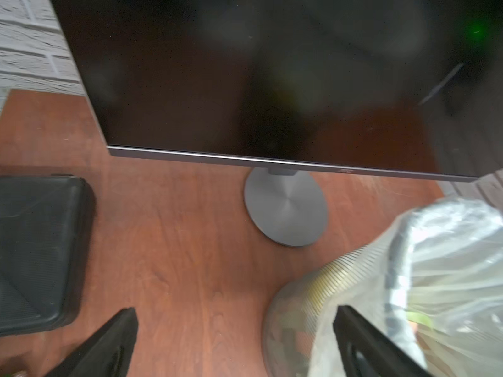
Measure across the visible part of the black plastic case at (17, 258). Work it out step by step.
Real span: about 17.8 cm
Endpoints: (17, 177), (17, 333)
Span in pixels = 333 - 177 = 156 px
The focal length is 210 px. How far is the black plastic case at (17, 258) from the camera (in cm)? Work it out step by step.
Distance = focal length * real span / span in pixels = 210 * 17.8 / 156 = 24.0 cm
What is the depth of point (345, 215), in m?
0.49
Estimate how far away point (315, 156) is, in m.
0.27
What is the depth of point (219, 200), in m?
0.42
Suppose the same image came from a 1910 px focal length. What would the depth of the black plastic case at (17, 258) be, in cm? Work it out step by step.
Distance = focal length * real span / span in pixels = 1910 * 17.8 / 156 = 217.9 cm
